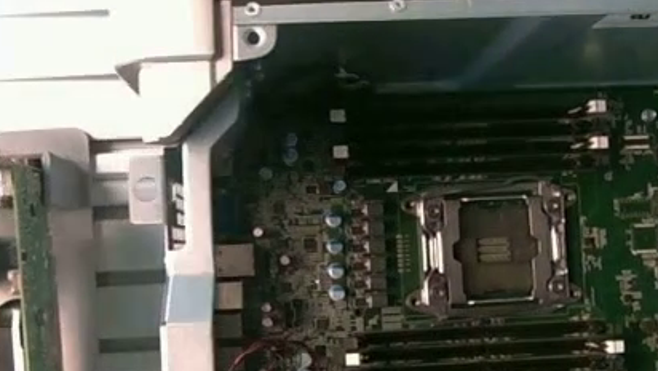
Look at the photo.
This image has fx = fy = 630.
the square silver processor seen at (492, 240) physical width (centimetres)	8
